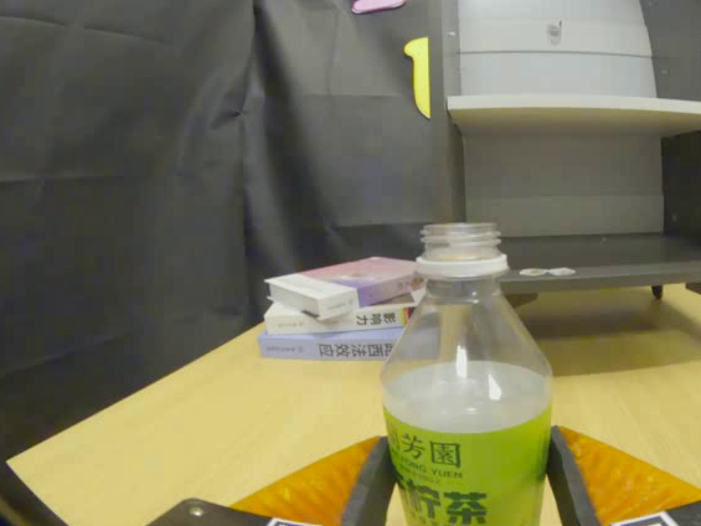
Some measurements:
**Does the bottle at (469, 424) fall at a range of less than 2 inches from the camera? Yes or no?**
no

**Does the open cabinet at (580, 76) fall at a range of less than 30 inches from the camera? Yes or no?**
yes

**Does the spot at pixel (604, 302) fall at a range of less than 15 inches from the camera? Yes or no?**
no

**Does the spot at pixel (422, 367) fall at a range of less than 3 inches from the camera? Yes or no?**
no

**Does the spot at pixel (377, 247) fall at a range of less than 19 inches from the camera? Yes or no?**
no

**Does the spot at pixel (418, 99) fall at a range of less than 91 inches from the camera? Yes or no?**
yes

